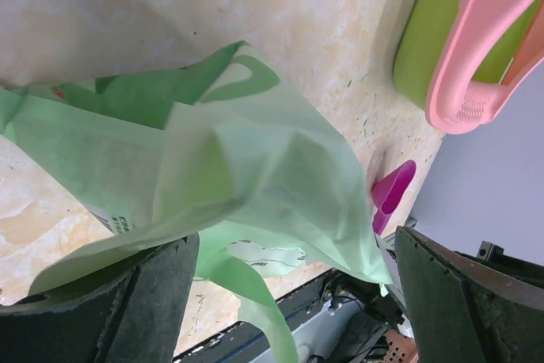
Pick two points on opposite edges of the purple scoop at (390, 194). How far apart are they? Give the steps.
True size ~ 5.6 cm
Opposite edges: (374, 184), (400, 200)
Apparent size = sqrt((400 - 374)**2 + (200 - 184)**2) = 31 px
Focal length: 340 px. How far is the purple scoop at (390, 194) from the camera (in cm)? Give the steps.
Distance from the camera = focal length * true size / apparent size = 340 * 5.6 / 31 = 61.4 cm
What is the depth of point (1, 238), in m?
0.219
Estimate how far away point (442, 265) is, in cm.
10.0
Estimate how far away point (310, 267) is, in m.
0.593
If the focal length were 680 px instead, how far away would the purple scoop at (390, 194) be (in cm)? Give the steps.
Distance from the camera = focal length * true size / apparent size = 680 * 5.6 / 31 = 122.8 cm
